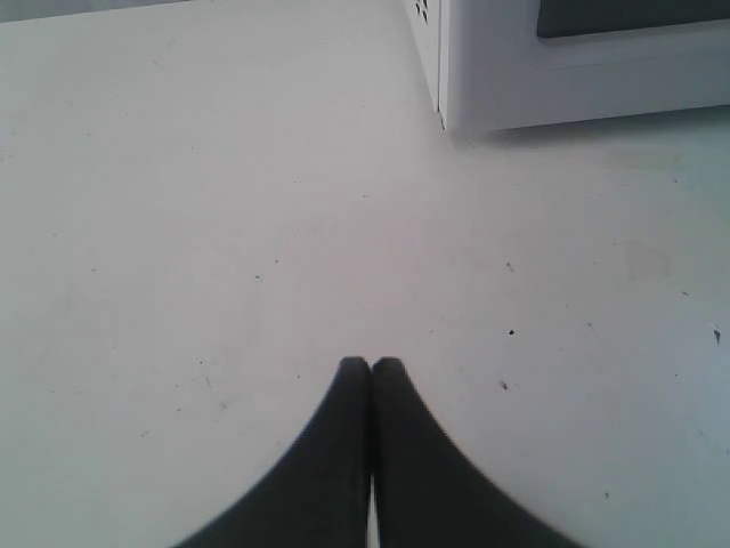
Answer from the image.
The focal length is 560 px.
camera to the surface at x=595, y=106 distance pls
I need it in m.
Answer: 0.415 metres
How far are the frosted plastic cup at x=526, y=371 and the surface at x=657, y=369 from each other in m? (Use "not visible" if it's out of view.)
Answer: not visible
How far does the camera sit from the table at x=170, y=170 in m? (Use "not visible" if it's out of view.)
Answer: 0.435 metres
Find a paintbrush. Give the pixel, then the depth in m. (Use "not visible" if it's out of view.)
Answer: not visible
